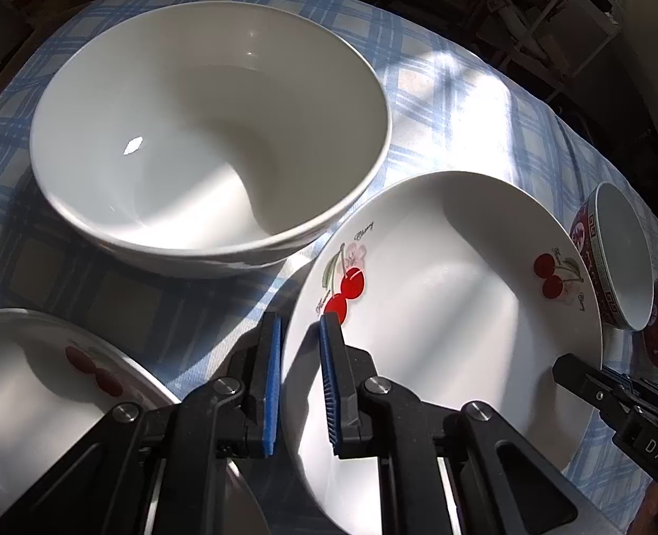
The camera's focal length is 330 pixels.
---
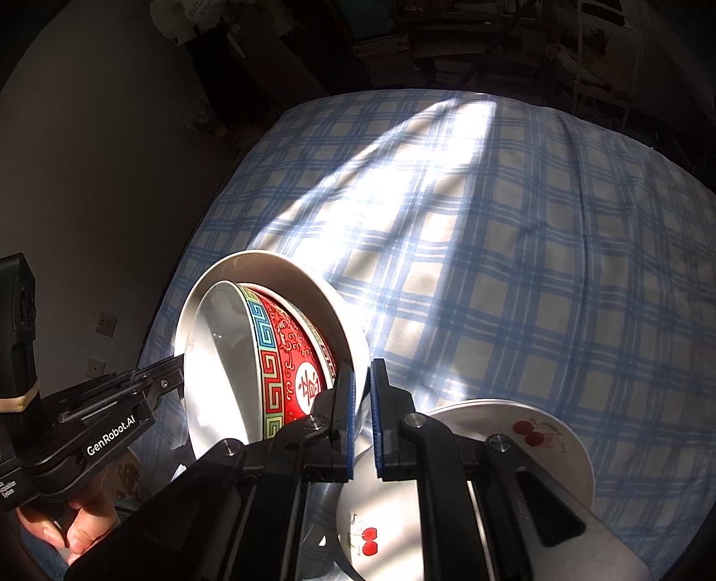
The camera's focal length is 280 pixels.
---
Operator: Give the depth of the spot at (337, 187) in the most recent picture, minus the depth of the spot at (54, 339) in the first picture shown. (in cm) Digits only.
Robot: 20.1
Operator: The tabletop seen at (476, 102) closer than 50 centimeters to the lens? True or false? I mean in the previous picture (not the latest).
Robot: True.
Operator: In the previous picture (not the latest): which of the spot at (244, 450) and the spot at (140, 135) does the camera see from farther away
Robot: spot at (140, 135)
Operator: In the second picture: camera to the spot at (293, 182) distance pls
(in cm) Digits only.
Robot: 32.9
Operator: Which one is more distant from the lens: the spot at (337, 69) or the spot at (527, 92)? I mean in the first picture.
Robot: spot at (527, 92)
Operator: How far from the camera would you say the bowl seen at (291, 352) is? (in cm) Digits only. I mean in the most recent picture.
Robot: 11.7
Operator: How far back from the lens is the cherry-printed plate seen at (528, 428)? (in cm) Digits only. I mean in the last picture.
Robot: 14.5
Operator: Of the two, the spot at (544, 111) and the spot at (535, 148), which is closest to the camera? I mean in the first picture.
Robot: spot at (535, 148)
